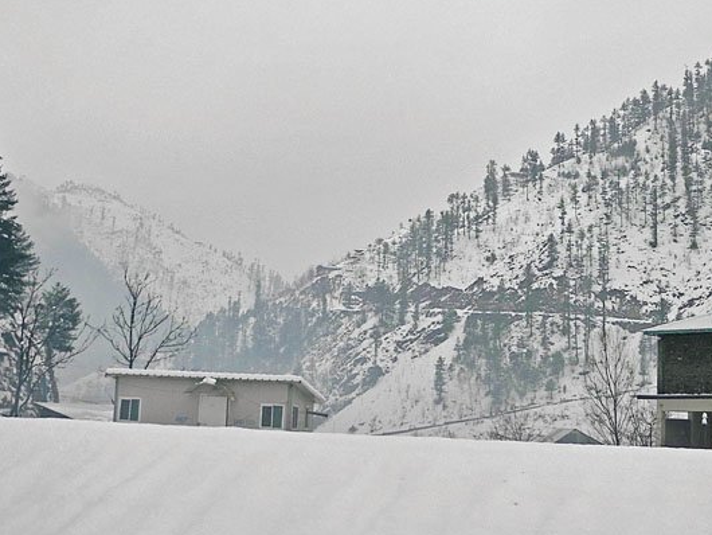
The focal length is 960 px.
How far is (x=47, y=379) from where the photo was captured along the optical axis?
73799 millimetres

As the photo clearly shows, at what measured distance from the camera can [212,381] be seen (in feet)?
113

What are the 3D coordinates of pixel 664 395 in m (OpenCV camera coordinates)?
(10.87, 4.52, 33.78)

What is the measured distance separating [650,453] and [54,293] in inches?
2492

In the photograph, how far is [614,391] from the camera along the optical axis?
52465 millimetres

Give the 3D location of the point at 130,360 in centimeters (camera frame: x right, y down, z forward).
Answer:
(-1184, 491, 5131)

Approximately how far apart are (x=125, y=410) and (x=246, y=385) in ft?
14.7

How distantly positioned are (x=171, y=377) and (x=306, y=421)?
6650 mm

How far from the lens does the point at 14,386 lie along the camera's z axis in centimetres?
6545

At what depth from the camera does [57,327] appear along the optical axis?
6508cm

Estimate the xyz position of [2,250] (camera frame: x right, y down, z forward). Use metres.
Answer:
(-20.27, -0.98, 55.86)

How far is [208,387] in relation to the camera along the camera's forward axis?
3508cm

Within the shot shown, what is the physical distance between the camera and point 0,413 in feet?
190

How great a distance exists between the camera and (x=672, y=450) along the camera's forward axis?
7.04 m

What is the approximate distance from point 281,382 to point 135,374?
534cm

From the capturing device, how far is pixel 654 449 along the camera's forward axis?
726 centimetres
